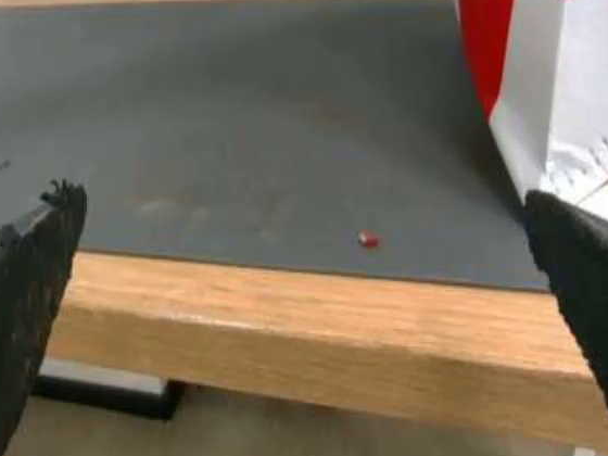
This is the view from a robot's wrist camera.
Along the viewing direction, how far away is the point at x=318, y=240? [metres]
I'd estimate 0.247 m.
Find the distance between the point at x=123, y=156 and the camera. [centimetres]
It's 31.1 cm away.
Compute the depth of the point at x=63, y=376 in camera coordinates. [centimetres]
I'd estimate 126.4 cm.
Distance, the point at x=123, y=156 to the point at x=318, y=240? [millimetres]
137 mm
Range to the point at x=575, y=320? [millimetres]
Somewhere near 115 mm.
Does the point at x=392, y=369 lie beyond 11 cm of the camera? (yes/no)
Yes
